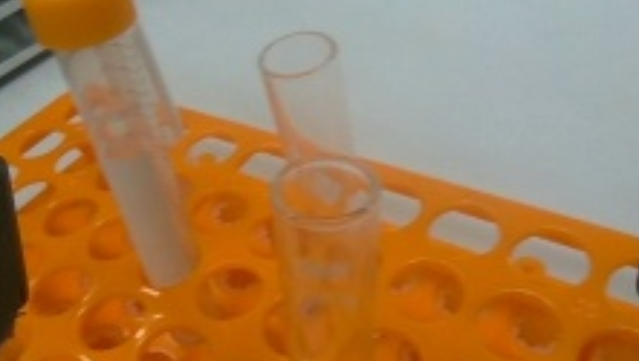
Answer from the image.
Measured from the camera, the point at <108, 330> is 165 millimeters away.
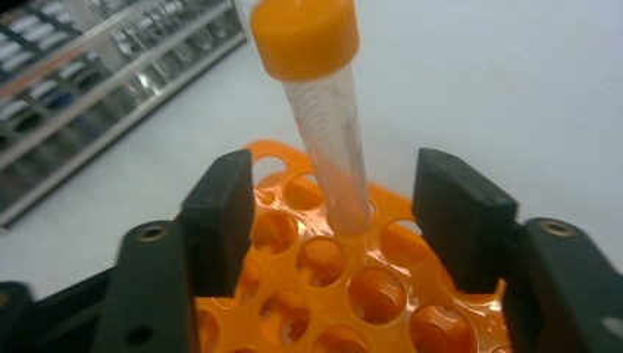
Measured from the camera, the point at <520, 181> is 173 millimeters away.
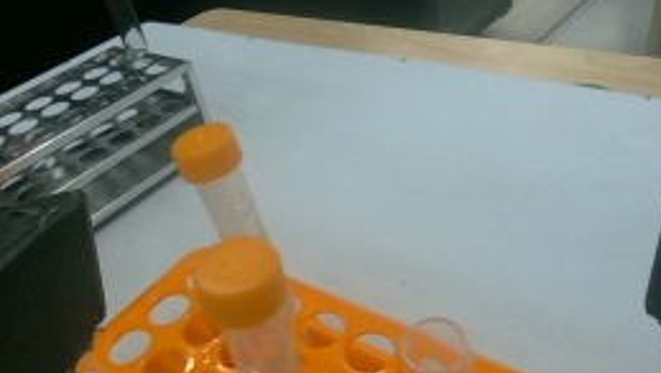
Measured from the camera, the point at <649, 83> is 435 millimeters away.
